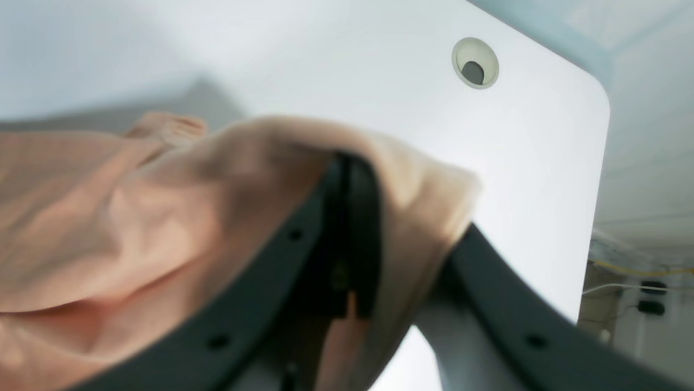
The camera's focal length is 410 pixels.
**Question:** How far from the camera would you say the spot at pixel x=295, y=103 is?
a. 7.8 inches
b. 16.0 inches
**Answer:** b

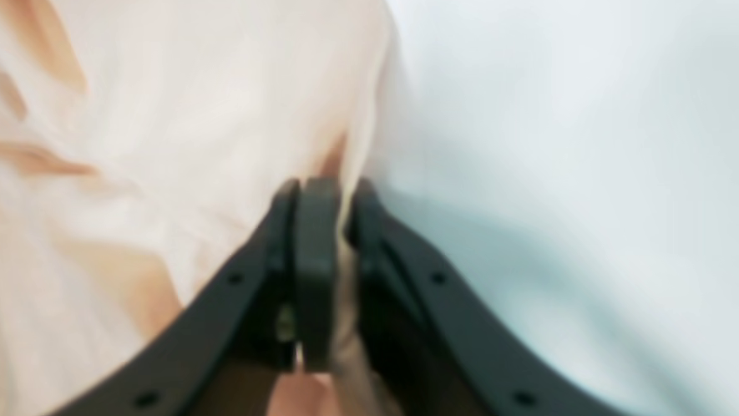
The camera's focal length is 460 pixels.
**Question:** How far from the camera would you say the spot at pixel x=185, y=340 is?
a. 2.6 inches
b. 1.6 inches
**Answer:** a

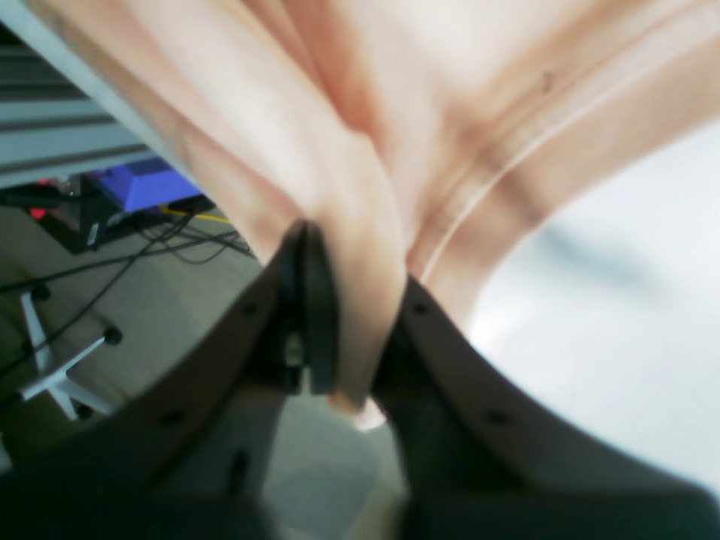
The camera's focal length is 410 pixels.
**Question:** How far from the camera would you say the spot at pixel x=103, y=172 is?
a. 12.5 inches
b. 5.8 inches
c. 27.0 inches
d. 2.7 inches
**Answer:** a

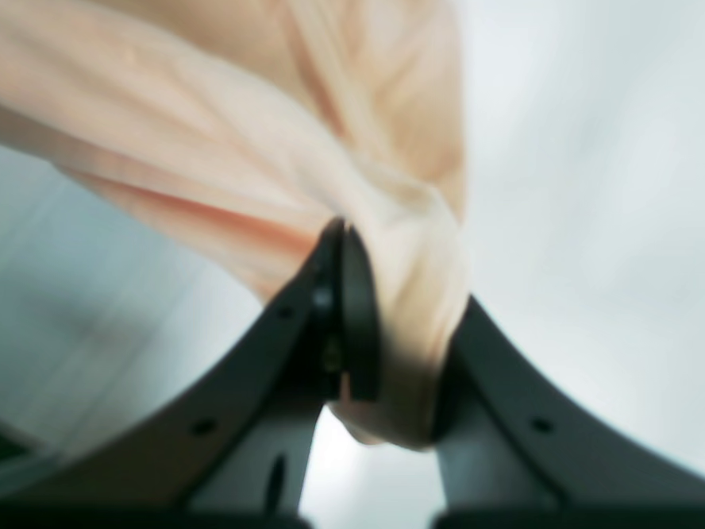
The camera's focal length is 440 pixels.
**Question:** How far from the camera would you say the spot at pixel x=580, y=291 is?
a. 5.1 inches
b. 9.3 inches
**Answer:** b

